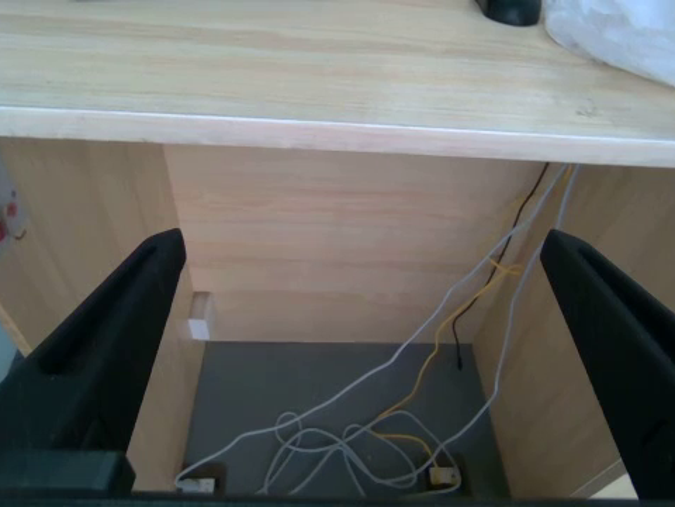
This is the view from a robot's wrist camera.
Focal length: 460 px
(1) Between the point at (352, 416) and the point at (42, 95), what's closest to the camera?
Solution: the point at (42, 95)
(2) How much distance separates the camera from the point at (390, 406)?
Solution: ~112.9 cm
(3) What is the depth value of the point at (491, 444)?
Solution: ~109.6 cm
